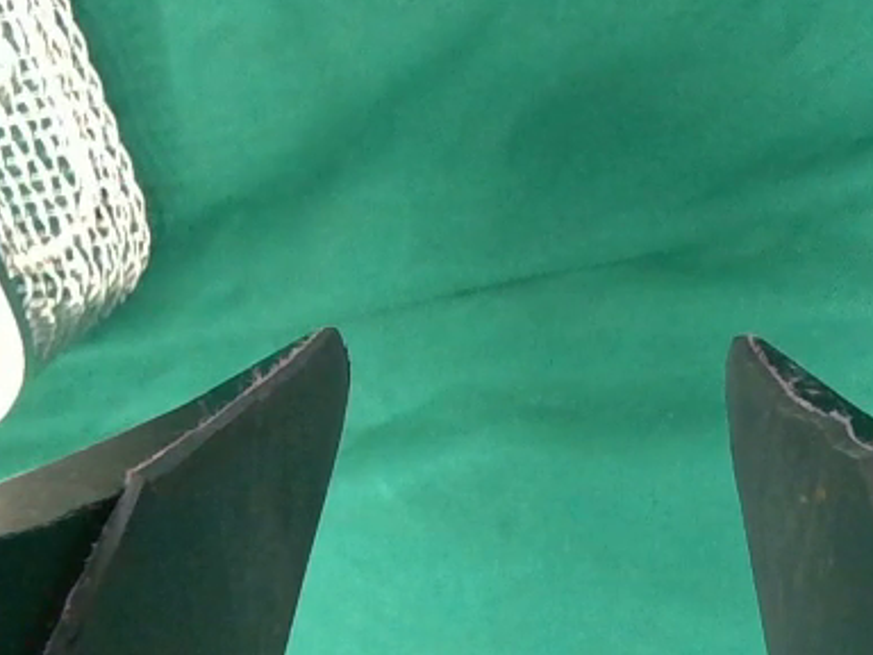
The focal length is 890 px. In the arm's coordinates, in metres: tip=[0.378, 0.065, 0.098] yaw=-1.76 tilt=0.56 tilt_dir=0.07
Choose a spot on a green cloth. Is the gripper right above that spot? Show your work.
Green cloth: at (558, 42)
Going straight down, the gripper lands at: (598, 210)
Gap right in the picture ≈ -0.010 m
Gap up in the picture ≈ 0.042 m
Picture right, in the arm's axes = (cos(yaw), sin(yaw)) = (cos(-1.76), sin(-1.76)) = (-0.188, -0.982)
Picture up, in the arm's axes = (-sin(yaw), cos(yaw)) = (0.982, -0.188)
Move = gap right * picture right + gap up * picture up = -0.010 * (-0.188, -0.982) + 0.042 * (0.982, -0.188) = (0.043, 0.002) m
Goal = tip + move = (0.378, 0.065) + (0.043, 0.002) = (0.421, 0.067) m
Length of the move = sqrt(0.043^2 + 0.002^2) = 0.043 m
Lined up (within 0.02 m)? 0.043 >= 0.02, so no
